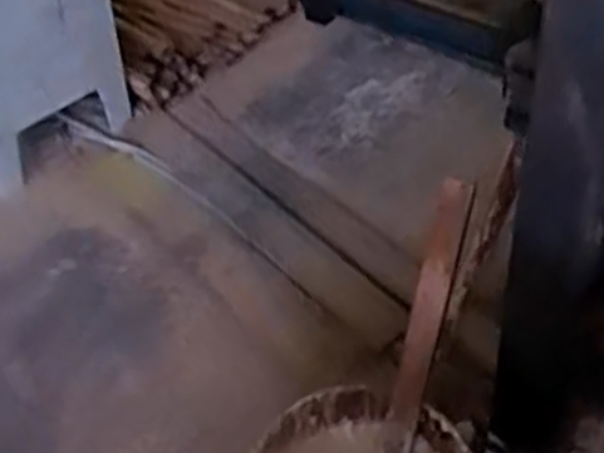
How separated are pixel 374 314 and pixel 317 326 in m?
0.12

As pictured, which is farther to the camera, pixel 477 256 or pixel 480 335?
pixel 480 335

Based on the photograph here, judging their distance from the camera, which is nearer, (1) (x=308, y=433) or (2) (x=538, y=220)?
(2) (x=538, y=220)

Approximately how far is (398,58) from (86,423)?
1.27 meters

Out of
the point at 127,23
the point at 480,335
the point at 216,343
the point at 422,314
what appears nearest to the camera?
the point at 422,314

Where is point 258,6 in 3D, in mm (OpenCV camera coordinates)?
(-117, -583, 2543)

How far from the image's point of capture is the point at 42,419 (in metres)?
1.77

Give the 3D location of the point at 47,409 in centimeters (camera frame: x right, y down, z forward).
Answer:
(-48.1, 34.6, 178.6)

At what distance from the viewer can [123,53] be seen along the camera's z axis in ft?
7.33

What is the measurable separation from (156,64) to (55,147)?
1.043ft

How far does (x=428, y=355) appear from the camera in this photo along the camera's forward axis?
1.16 m

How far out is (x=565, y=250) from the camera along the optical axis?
3.355 feet

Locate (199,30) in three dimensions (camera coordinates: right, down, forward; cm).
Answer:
(-27.2, -51.6, 252.2)

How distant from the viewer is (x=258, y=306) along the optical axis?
1.91 m

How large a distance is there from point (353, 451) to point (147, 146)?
1.21 m

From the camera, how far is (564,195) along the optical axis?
3.225 feet

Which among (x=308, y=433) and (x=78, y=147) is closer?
(x=308, y=433)

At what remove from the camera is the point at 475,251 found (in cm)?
152.5

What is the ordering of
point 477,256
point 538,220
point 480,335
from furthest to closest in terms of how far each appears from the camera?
point 480,335 → point 477,256 → point 538,220

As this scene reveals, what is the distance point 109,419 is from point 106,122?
80.0 centimetres

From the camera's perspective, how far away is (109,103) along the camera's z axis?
2277mm

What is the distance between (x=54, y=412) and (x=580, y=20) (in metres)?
1.29

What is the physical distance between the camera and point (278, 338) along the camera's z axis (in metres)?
1.86
